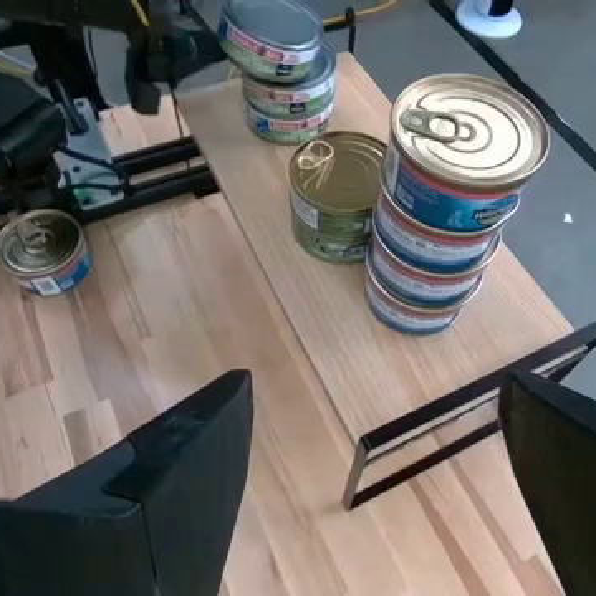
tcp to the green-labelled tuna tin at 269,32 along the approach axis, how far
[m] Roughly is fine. 0.39 m
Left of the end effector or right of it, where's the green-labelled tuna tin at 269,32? left
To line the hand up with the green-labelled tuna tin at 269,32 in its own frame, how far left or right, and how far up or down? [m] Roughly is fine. left 0.07 m, then up 0.11 m
